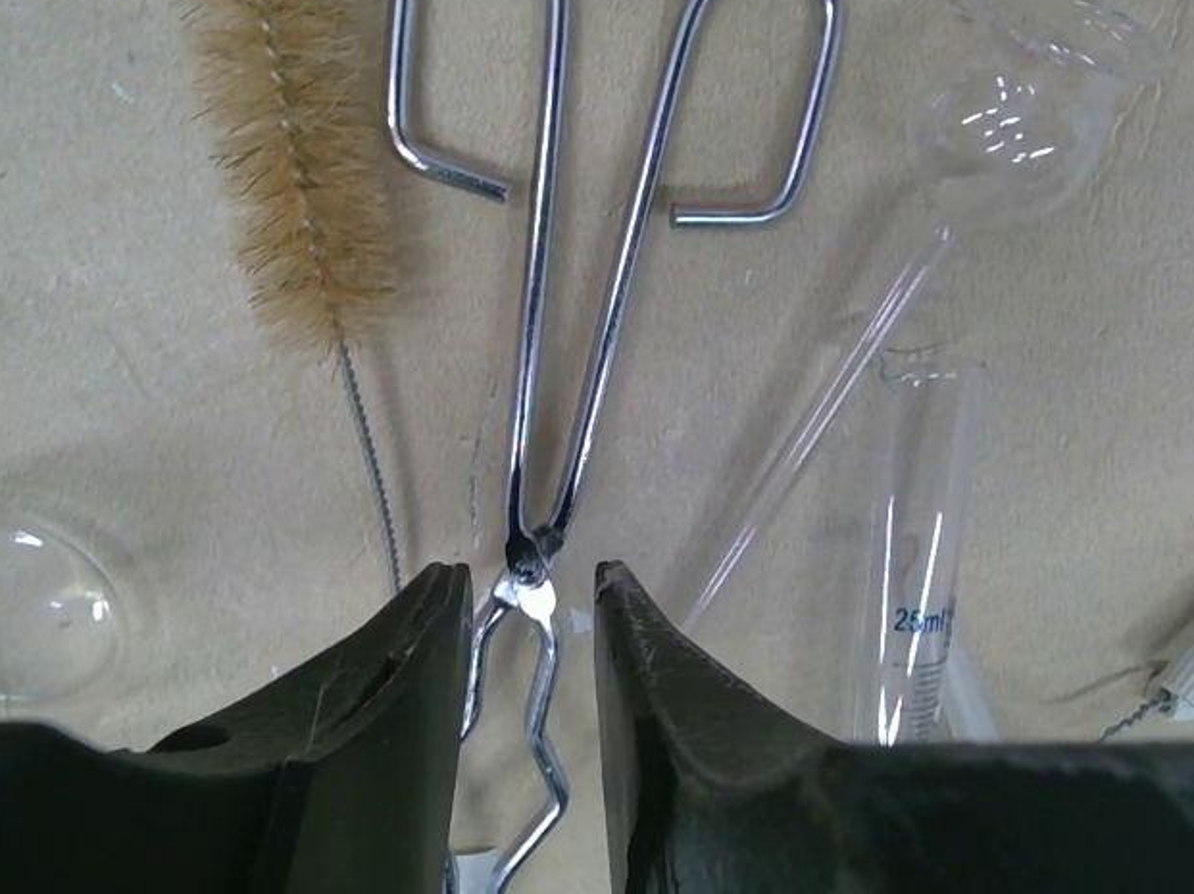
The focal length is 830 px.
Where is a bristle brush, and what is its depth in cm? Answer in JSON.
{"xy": [287, 81], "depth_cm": 14.0}
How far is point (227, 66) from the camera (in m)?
0.138
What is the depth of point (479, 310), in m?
0.157
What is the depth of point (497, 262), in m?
0.154
